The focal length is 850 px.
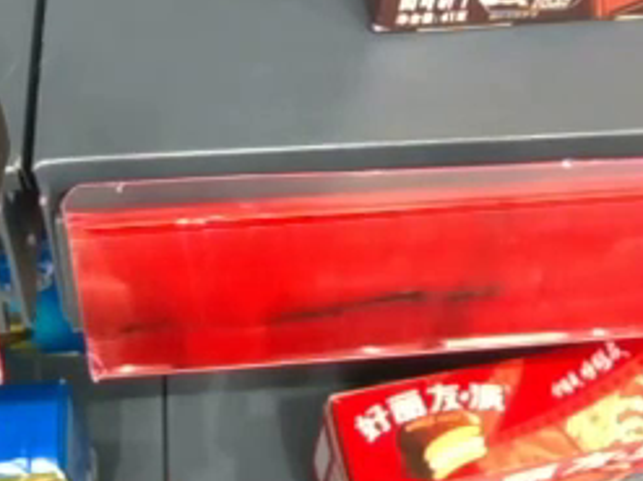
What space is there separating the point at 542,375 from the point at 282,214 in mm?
320

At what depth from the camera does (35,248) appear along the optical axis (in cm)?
17.9

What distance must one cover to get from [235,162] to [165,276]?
0.088 feet

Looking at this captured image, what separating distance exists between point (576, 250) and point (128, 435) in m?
0.41

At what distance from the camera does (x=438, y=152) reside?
0.571ft

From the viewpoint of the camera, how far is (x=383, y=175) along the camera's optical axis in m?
0.17

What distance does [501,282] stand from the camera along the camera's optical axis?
18.1 cm

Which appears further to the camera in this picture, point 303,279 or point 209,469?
point 209,469

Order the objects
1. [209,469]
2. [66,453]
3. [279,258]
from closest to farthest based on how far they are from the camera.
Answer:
[279,258] → [66,453] → [209,469]

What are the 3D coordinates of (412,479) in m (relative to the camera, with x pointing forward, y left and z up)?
(0.429, -0.044, -0.115)

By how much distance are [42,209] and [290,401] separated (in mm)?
393

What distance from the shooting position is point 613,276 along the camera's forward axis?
0.603 ft

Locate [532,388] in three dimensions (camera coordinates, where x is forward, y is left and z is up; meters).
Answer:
(0.449, -0.107, -0.075)

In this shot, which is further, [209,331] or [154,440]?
[154,440]

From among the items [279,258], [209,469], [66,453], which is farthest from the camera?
[209,469]

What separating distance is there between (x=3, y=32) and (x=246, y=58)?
0.177 feet

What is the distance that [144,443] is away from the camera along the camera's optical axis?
1.726 feet

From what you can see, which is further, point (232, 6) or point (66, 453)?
point (66, 453)

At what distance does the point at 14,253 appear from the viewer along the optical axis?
172 mm

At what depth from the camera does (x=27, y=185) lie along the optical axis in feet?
0.56

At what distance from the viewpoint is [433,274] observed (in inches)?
6.98

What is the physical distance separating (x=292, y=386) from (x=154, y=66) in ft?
1.29

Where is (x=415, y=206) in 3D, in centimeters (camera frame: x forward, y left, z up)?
(16.8, -1.8, 0.7)
